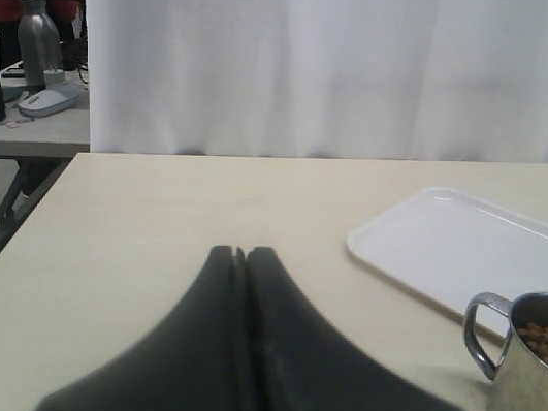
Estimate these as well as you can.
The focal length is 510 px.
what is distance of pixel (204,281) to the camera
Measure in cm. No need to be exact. Approximately 10 centimeters.
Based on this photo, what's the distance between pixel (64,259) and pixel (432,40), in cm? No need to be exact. Approximately 50 centimeters.
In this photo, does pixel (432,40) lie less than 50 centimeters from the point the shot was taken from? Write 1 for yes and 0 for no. 0
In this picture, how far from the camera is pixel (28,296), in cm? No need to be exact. Approximately 45 centimeters.
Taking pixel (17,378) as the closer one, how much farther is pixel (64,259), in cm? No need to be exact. Approximately 13 centimeters.
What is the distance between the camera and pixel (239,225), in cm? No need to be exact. Approximately 56 centimeters.
